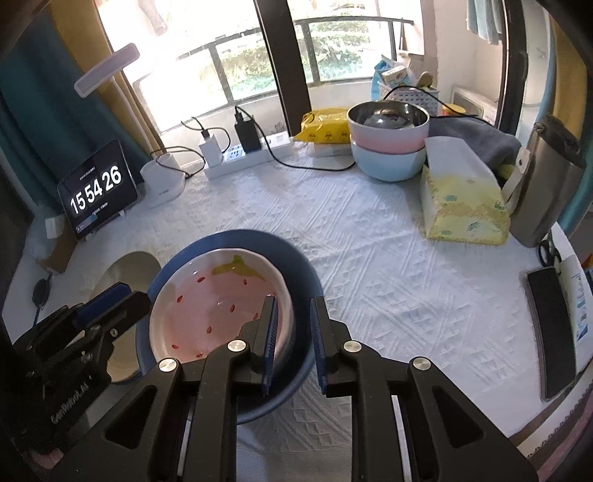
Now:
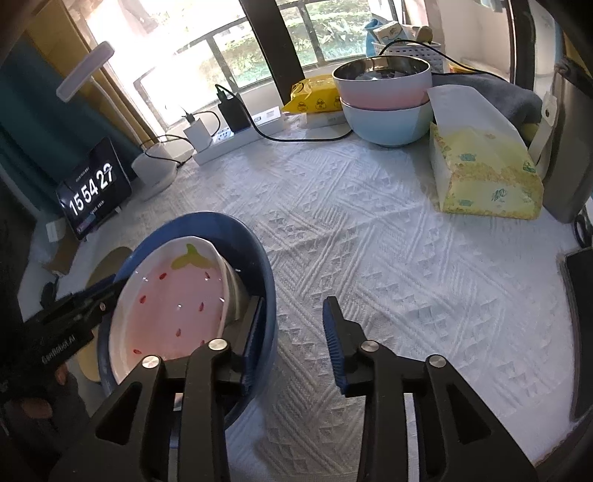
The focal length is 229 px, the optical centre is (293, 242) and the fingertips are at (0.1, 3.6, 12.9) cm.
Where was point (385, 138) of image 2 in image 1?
[385, 175]
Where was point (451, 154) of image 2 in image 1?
[438, 195]
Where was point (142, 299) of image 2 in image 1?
[179, 299]
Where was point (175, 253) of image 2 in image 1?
[218, 262]
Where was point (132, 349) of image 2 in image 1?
[171, 344]
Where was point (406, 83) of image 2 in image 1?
[408, 133]
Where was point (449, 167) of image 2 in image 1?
[436, 206]
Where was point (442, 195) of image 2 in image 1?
[428, 226]
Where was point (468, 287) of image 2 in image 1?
[446, 296]
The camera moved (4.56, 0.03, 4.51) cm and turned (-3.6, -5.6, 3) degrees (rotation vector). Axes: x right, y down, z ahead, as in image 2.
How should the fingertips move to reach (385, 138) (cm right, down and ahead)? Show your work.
Same point in image 1: (385, 175)
Lens distortion: too large to triangulate
Depth by eye ≈ 22.8 cm
Right of the camera ≈ 10.6 cm
Down from the camera ≈ -12.0 cm
Offset = (right, down, depth) − fingertips = (10.6, -12.0, 22.8) − (0.1, 3.6, 12.9) = (10.5, -15.6, 9.9) cm
Between the fingers? no
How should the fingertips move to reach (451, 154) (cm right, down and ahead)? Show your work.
Same point in image 1: (438, 195)
Lens distortion: too large to triangulate
Depth by eye ≈ 14.9 cm
Right of the camera ≈ 13.4 cm
Down from the camera ≈ -7.4 cm
Offset = (right, down, depth) − fingertips = (13.4, -7.4, 14.9) − (0.1, 3.6, 12.9) = (13.3, -11.0, 2.0) cm
Between the fingers? no
